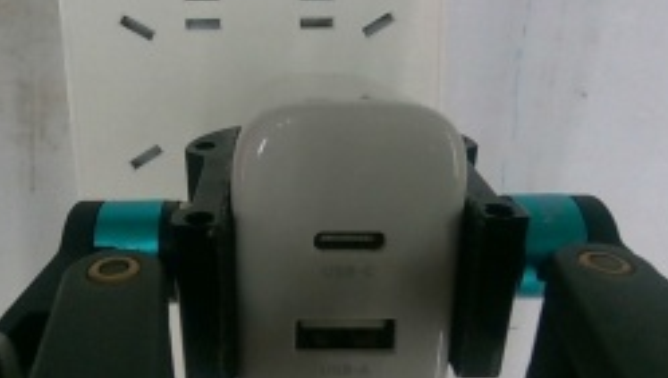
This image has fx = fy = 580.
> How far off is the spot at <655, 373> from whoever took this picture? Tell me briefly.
About 2.4 inches from the camera.
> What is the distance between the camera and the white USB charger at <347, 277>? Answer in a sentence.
I'd estimate 3.6 inches.
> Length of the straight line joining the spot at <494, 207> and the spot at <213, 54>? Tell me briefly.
Roughly 2.7 inches in a straight line.
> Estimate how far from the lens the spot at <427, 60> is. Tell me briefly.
Looks like 5.4 inches.
